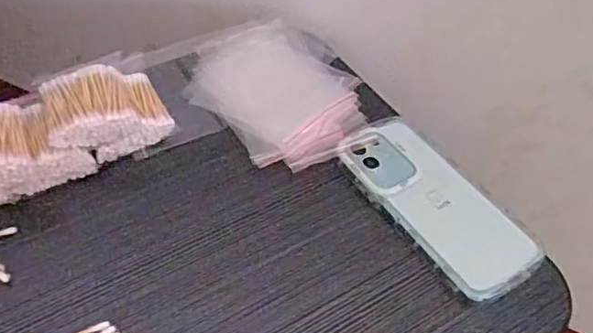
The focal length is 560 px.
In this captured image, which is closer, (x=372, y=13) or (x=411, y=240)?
(x=411, y=240)

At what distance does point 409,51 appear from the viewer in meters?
0.554

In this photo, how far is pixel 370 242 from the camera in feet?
1.384

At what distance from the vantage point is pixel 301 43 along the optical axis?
1.794ft

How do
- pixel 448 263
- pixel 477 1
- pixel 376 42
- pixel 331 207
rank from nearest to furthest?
pixel 448 263 < pixel 331 207 < pixel 477 1 < pixel 376 42

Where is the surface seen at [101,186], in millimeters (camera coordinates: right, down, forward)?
(-157, 16, 444)

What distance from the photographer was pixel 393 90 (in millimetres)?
578

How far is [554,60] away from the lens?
1.623 ft

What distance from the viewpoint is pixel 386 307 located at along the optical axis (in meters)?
0.395

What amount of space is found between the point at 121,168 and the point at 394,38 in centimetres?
29.2

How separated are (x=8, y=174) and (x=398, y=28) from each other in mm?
372

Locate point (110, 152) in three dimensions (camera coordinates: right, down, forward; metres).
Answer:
(-0.151, -0.012, 0.447)

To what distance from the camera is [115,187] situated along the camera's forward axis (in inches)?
17.49

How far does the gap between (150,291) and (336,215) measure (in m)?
0.151

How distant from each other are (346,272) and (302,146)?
4.31 inches

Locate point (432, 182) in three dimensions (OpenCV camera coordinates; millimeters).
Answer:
(107, 13, 443)

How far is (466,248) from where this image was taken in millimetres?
405

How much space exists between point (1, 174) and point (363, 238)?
0.271m

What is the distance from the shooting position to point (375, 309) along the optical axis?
396 mm

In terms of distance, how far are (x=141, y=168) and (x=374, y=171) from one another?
19.1 centimetres

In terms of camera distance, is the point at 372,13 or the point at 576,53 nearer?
the point at 576,53

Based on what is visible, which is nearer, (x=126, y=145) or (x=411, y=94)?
(x=126, y=145)

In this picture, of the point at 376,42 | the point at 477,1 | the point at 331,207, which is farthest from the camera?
the point at 376,42
